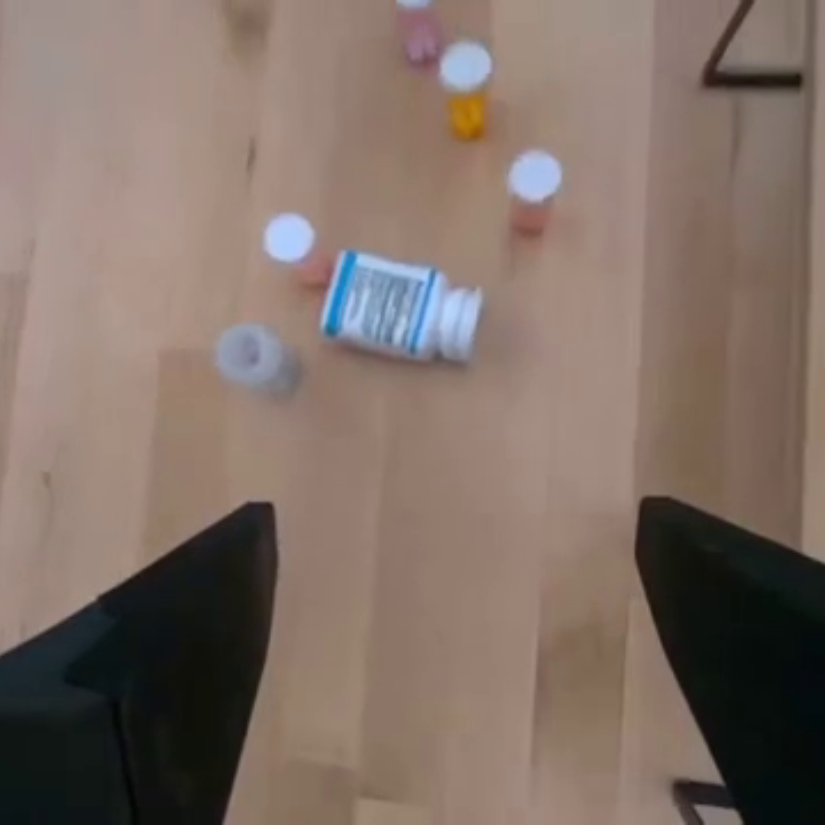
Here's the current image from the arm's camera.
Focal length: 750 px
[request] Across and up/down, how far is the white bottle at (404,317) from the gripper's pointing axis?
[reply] Left by 0.4 cm and down by 3.6 cm.
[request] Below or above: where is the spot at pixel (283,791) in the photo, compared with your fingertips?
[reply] Below.
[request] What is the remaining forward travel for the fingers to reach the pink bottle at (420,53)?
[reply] 40.0 cm.
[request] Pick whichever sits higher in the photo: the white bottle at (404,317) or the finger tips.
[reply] The white bottle at (404,317).
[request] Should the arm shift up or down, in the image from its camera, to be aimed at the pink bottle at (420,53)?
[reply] Up.
